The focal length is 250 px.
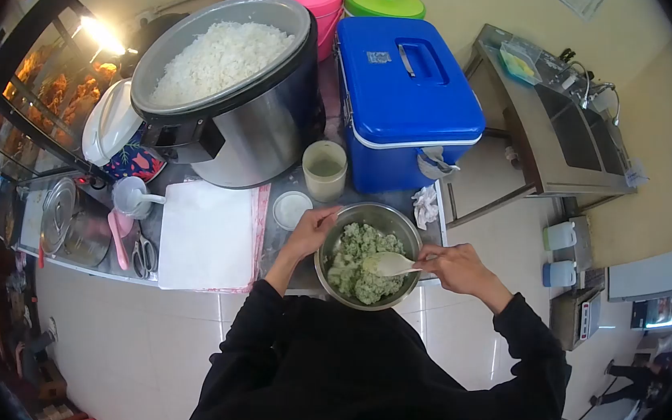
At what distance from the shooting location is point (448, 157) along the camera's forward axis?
39.1 centimetres

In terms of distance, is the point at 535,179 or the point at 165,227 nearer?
the point at 165,227

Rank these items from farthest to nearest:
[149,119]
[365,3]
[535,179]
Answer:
[535,179] → [365,3] → [149,119]

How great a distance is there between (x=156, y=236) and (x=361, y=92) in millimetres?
592

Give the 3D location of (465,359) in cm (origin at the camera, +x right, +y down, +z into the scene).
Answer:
(104.0, 120.3, 152.4)

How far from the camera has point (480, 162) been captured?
151.4cm

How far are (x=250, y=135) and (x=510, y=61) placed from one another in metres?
1.10

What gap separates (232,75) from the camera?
0.35 meters

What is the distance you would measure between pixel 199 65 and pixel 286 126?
0.734ft

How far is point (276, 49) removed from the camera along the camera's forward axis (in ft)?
1.28

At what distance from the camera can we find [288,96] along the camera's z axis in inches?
16.34

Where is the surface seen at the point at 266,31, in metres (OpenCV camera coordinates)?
(-0.147, -0.378, 0.411)

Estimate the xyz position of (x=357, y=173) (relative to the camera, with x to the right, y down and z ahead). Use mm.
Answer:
(51, -86, 585)

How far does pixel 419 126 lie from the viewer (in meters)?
0.34

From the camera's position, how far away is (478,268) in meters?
0.34

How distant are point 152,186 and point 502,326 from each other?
85.4 centimetres

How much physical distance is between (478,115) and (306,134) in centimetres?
34.7

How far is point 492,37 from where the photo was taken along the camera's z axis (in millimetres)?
750

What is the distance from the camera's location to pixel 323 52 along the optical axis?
547mm

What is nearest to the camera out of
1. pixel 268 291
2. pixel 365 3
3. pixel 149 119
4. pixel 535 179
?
pixel 149 119

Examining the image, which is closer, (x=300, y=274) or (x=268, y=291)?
(x=268, y=291)

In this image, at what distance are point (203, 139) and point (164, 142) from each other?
6.4 centimetres
